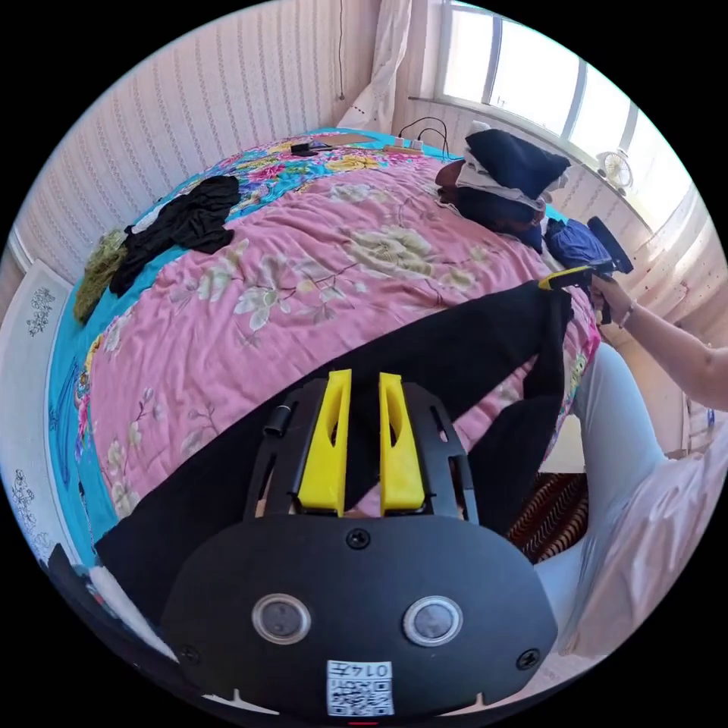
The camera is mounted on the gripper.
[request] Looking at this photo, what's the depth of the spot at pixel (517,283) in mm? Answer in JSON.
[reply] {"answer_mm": 361}
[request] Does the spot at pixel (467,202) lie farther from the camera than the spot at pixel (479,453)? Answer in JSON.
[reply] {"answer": true}
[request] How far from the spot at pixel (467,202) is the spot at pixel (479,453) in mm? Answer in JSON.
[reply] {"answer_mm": 602}
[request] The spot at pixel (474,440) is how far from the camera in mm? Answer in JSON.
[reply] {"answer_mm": 264}
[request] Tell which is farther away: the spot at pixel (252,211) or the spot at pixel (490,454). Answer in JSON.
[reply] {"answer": "spot at pixel (252,211)"}
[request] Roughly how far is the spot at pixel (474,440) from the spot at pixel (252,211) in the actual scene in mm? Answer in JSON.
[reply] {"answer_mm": 766}
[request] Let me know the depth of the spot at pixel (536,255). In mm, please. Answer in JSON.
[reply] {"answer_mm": 416}
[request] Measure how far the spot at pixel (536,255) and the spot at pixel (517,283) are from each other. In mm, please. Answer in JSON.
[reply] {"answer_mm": 200}
